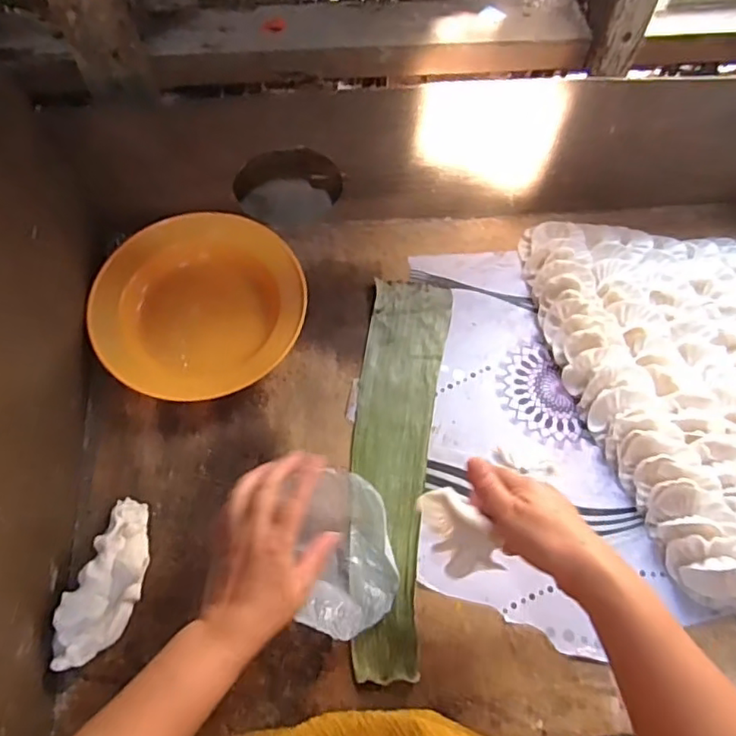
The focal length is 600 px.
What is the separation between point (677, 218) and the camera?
76.2 centimetres

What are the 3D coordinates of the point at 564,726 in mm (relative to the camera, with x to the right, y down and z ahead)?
(163, 298, 495)

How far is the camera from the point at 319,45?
62.5cm

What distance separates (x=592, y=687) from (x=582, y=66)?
1.996 ft

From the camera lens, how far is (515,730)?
494 millimetres

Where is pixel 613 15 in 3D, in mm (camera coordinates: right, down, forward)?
(241, -346, 585)

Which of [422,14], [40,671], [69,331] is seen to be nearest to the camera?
[40,671]

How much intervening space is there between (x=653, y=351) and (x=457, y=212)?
270mm

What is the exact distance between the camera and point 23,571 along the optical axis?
0.47 metres

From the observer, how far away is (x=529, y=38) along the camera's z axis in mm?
621

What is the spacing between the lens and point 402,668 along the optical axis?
503 mm

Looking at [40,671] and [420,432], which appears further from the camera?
[420,432]

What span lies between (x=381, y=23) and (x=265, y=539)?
21.04 inches

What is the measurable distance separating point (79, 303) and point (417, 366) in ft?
1.15

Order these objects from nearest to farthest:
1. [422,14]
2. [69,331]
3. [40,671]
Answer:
[40,671] < [69,331] < [422,14]

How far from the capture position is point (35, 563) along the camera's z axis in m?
0.48

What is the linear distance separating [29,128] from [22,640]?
41.6 cm

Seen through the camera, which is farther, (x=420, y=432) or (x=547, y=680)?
(x=420, y=432)

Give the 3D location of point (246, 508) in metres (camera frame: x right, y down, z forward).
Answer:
(-0.092, 0.107, 0.453)

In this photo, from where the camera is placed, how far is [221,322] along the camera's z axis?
63.5 cm

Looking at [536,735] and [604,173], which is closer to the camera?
[536,735]

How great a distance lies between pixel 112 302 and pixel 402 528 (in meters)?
0.38

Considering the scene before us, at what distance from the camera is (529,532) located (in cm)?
40.6
